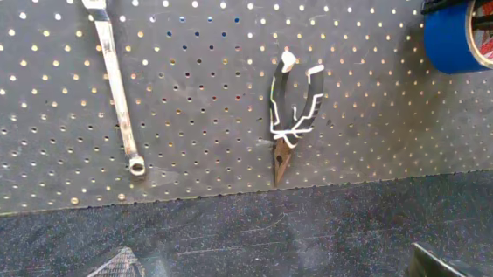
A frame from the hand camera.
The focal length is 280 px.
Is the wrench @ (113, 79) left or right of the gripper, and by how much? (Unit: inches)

left by 6.5

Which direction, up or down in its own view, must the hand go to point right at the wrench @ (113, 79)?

up

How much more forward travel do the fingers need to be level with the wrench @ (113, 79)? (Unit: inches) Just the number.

8.1

